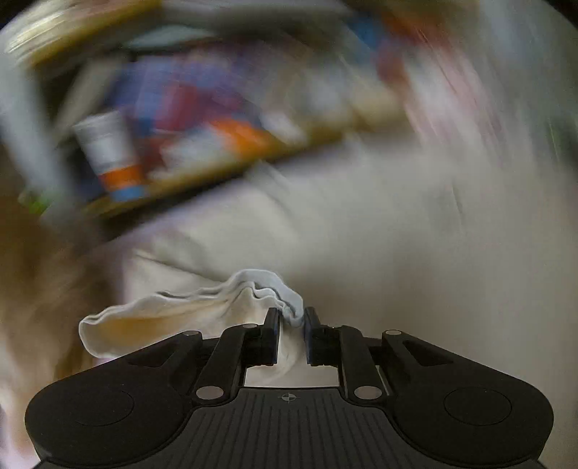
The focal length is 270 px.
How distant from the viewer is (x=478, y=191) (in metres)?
0.307

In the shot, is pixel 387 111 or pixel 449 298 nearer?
pixel 449 298

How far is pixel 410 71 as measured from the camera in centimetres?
42.3

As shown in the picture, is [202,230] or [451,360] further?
[202,230]

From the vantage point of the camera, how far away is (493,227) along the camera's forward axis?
25.6cm

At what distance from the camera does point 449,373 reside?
0.060m

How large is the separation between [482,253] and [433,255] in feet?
0.200

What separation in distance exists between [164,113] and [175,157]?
83mm

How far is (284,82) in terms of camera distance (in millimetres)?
404

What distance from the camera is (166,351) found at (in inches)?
3.07

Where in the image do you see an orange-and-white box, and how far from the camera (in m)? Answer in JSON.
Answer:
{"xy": [112, 155], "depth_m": 0.307}

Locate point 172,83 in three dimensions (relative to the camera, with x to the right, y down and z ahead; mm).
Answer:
(-183, -260, 336)

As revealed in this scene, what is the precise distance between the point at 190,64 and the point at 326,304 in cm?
39.8

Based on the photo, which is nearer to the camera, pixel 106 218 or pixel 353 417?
pixel 353 417

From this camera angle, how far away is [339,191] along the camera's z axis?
0.338m

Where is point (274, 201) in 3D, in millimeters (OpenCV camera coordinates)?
(-19, -59, 342)

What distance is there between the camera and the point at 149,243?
34.6 cm

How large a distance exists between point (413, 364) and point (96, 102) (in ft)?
1.504
